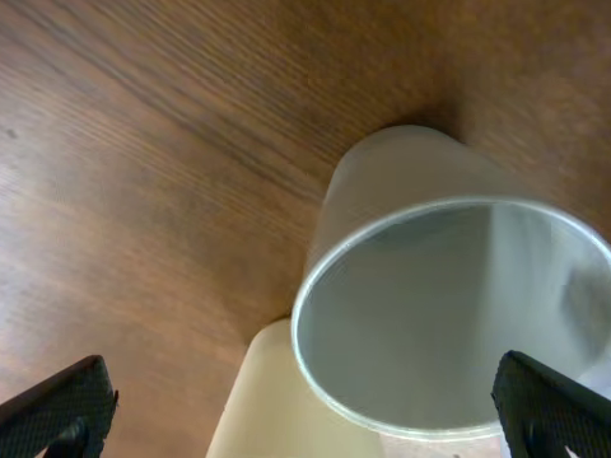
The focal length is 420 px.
Q: Identify whether the grey cup at (460, 305) is left or right of the gripper in the image. Answer in JSON.
A: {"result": "right"}
Q: What's the distance to the grey cup at (460, 305) from the camera position? Report lengths in m. Answer in JSON.
A: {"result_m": 0.146}
